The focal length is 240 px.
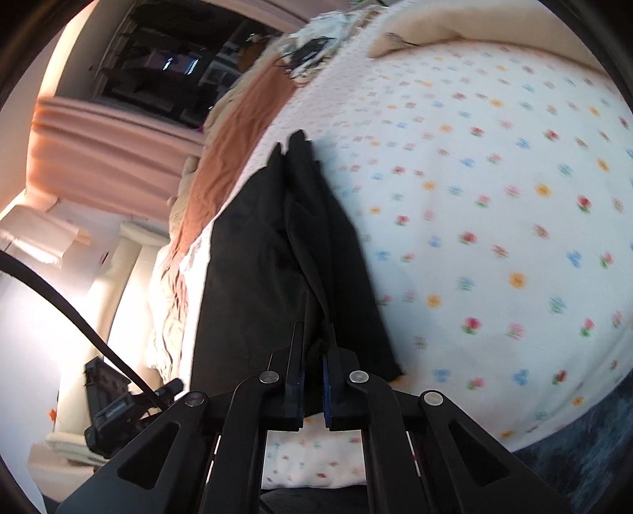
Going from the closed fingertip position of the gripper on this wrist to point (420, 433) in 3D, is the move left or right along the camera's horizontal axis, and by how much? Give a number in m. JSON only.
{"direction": "right", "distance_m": 0.030}

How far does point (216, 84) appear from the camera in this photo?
1715mm

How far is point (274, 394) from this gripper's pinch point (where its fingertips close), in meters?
0.06

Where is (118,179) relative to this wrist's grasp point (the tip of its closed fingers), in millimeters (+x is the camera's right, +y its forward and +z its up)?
(-1549, 1278, 738)

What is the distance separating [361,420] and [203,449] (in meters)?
0.05

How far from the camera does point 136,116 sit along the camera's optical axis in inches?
45.53

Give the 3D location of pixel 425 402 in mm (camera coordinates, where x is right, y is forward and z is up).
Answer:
(34, 61, -41)

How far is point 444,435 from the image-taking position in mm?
47

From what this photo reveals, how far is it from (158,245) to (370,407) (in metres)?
2.20

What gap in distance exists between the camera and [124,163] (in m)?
1.32

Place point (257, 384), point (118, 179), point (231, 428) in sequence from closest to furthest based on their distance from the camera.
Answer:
point (231, 428)
point (257, 384)
point (118, 179)

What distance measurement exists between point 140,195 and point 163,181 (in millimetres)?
283

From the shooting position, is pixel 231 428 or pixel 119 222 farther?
pixel 119 222

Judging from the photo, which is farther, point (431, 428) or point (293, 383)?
point (293, 383)

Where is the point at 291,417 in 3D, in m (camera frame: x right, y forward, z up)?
(-0.007, 0.063, -0.043)

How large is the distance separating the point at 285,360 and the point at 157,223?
220.4 cm

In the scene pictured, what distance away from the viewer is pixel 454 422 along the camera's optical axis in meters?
0.05

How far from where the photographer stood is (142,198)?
1.59 m

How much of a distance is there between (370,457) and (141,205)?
221.5cm

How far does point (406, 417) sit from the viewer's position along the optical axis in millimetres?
61

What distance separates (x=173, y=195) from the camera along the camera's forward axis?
162.2 centimetres

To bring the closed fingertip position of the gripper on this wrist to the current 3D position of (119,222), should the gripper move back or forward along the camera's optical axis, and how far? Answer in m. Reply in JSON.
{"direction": "forward", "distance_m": 1.560}

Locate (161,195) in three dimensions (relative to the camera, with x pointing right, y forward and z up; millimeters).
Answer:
(-1192, 1612, 566)

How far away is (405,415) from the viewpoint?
6.1 centimetres

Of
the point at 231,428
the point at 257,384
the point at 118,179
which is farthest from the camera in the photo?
the point at 118,179

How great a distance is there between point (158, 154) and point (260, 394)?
1877mm
